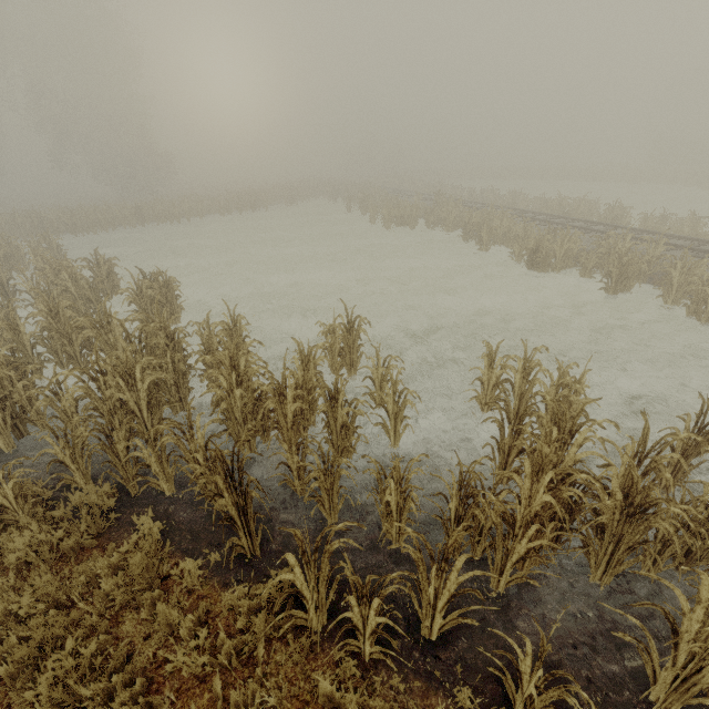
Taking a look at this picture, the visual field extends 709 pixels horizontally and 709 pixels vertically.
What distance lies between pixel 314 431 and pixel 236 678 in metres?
3.61

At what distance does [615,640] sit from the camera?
11.8ft

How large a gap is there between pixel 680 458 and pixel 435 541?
288 cm

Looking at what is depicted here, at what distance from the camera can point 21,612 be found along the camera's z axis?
3.64 metres

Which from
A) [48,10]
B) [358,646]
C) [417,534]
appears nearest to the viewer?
[417,534]

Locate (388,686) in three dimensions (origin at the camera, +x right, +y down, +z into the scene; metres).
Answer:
(0.32, 3.12, 3.34)

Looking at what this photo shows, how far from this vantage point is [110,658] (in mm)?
3605

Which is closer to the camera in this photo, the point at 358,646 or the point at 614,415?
the point at 358,646

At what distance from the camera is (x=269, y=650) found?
3607 mm

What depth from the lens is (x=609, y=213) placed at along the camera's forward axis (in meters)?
19.3

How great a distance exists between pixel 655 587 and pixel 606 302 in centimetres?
1034

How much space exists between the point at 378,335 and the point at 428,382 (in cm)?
279

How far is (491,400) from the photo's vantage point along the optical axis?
6.47 m

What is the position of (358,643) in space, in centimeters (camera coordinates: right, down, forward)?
(4, 273, 336)

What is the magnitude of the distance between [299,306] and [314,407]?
6951 mm

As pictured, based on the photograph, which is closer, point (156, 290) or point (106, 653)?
point (106, 653)

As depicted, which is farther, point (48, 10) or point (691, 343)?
point (48, 10)

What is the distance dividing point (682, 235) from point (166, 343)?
19187mm

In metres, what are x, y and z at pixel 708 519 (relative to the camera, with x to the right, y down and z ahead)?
(3.76, 1.75, 3.76)

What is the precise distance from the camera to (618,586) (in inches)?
160

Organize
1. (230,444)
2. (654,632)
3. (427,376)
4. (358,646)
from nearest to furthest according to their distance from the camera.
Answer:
(358,646)
(654,632)
(230,444)
(427,376)

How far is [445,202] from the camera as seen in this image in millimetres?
23031
